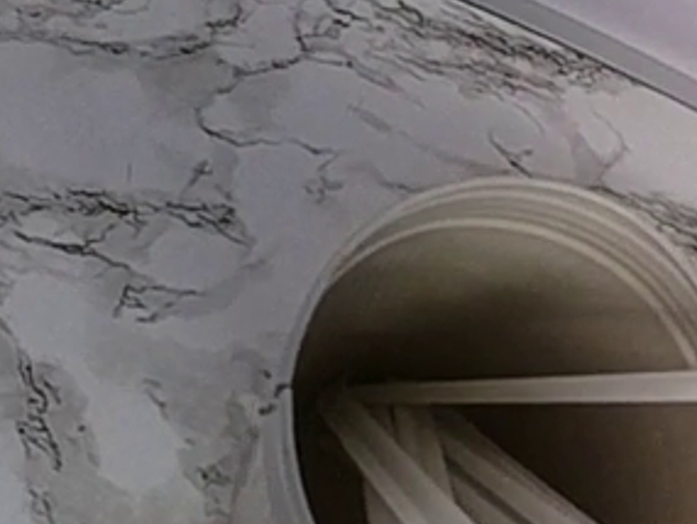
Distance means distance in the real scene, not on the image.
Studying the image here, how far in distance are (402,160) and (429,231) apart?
0.569 ft

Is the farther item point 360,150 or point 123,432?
point 360,150

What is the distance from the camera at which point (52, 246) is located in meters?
0.31

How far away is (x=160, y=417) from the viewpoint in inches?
11.26

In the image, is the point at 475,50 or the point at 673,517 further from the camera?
the point at 475,50

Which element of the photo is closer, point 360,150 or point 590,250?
point 590,250

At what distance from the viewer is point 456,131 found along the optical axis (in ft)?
1.18

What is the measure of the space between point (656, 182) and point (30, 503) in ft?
0.99

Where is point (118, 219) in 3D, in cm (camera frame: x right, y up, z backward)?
(-8.9, 1.8, -31.5)

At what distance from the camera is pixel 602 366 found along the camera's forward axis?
0.21m

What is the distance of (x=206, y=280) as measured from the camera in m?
0.31

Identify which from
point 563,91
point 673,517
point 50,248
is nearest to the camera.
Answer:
point 673,517

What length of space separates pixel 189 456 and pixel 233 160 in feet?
0.40

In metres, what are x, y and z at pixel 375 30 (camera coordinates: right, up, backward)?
(0.012, 0.108, -0.377)

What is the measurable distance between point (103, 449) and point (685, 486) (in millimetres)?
194

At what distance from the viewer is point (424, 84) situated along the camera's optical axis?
36.9cm

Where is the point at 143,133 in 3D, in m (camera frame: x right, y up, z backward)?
(-0.085, 0.054, -0.333)

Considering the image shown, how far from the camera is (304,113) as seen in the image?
0.35 metres

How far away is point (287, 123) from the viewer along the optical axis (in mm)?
346

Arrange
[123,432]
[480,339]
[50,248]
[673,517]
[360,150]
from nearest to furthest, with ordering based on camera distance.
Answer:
[673,517] → [480,339] → [123,432] → [50,248] → [360,150]

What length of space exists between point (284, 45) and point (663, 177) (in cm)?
18.7

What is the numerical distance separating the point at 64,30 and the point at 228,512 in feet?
0.73

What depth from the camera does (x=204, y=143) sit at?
336 mm
